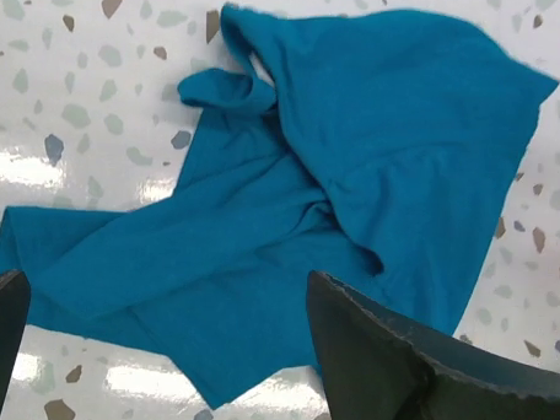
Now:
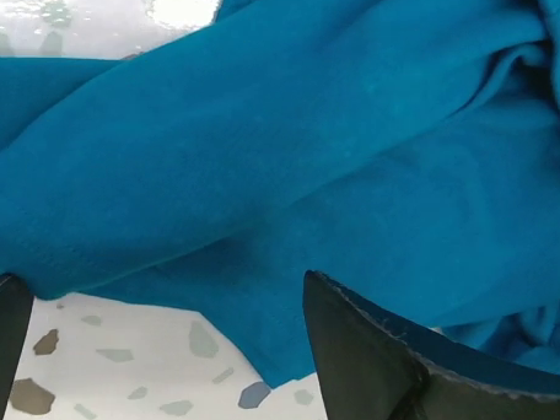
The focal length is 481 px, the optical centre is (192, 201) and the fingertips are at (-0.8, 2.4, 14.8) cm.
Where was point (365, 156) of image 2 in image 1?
[242, 249]
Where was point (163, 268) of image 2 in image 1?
[146, 323]
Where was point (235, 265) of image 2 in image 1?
[184, 321]
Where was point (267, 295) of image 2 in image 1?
[204, 342]
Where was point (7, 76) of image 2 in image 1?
[73, 217]
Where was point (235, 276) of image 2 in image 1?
[185, 329]
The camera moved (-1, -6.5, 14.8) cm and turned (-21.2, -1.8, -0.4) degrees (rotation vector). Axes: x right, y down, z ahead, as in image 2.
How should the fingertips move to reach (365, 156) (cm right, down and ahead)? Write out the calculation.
In image 1: (242, 249)
Lens distortion: small
Without the rotation = (242, 249) rotated by (21.2, 1.8, 0.4) degrees = (260, 68)
Disparity in x = 260 - 365 = -105 px
Pixels from centre = 260 - 192 = 68 px
Depth = (focal length · move right - pixels from centre · move ahead) / disparity = (481 · (-1) - 68 · 14.8) / (-105) = (-481 - 1006.4) / (-105) = -1487.4 / (-105) = 14.2 cm
Right of the camera = (x - centre x) · depth / focal length = (365 - 192) · 14.2 / 481 = 5.1 cm
Down from the camera = (y - centre y) · depth / focal length = (156 - 201) · 14.2 / 481 = -1.3 cm
Offset = (right, down, depth) - fingertips = (5.1, -1.3, 14.2) - (-0.8, 2.4, 14.8) = (5.9, -3.7, -0.6) cm
Between the fingers? no
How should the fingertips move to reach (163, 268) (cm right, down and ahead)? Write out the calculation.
In image 1: (146, 323)
Lens distortion: small
Without the rotation = (146, 323) rotated by (21.2, 1.8, 0.4) degrees = (162, 142)
Disparity in y = 142 - 268 = -126 px
Pixels from centre = 142 - 201 = -59 px
Depth = (focal length · move down - pixels from centre · move ahead) / disparity = (481 · (-6.5) - (-59) · 14.8) / (-126) = (-3126.5 - (-873.2)) / (-126) = -2253.3 / (-126) = 17.9 cm
Right of the camera = (x - centre x) · depth / focal length = (163 - 192) · 17.9 / 481 = -1.1 cm
Down from the camera = (y - centre y) · depth / focal length = (268 - 201) · 17.9 / 481 = 2.5 cm
Offset = (right, down, depth) - fingertips = (-1.1, 2.5, 17.9) - (-0.8, 2.4, 14.8) = (-0.3, 0.1, 3.1) cm
Between the fingers? no
